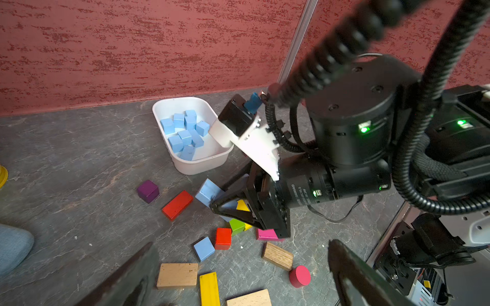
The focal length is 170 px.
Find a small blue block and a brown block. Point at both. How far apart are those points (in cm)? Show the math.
Small blue block: pixel (205, 249), depth ≈ 32.4 cm
Brown block: pixel (279, 257), depth ≈ 34.7 cm
Difference across the image ≈ 14.8 cm
Depth difference = 34.7 - 32.4 = 2.3 cm
Straight-line distance = sqrt(difference across the image^2 + depth difference^2) = sqrt(14.8^2 + 2.3^2) = 15.0 cm
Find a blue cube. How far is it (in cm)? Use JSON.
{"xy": [167, 123], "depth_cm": 49.3}
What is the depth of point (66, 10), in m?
0.38
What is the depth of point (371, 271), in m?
0.07
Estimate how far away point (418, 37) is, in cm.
52.7
